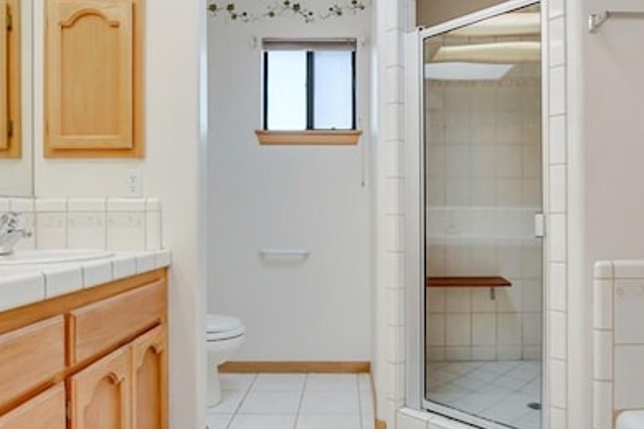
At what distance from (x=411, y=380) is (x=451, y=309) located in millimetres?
473

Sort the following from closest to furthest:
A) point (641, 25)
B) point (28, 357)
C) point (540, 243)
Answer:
point (28, 357), point (641, 25), point (540, 243)

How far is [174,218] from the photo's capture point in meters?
1.94

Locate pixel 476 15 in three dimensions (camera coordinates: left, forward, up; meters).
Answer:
(-0.63, 1.85, 0.81)

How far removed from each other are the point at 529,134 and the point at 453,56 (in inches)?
20.1

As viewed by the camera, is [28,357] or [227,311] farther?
[227,311]

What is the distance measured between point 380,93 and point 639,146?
106 cm

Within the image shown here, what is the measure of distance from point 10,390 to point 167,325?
901 mm

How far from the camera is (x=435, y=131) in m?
2.10

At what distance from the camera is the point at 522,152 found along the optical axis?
6.42ft

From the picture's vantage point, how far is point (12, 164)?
1863 mm

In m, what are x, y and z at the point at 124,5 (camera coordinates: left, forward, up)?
(0.79, 1.94, 0.85)

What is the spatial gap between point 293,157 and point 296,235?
48 cm

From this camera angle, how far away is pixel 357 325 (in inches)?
113

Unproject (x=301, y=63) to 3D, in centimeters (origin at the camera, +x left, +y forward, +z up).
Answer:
(12, 294, 95)

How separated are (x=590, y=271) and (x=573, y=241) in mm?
106

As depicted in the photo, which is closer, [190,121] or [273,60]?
[190,121]

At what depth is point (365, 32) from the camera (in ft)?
9.39

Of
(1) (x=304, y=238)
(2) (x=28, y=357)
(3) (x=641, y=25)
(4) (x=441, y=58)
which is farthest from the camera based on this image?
(1) (x=304, y=238)

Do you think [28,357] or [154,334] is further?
[154,334]

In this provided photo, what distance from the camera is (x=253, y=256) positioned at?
2.91 metres

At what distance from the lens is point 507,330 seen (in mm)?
2267

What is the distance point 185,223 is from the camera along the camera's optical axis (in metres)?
1.94
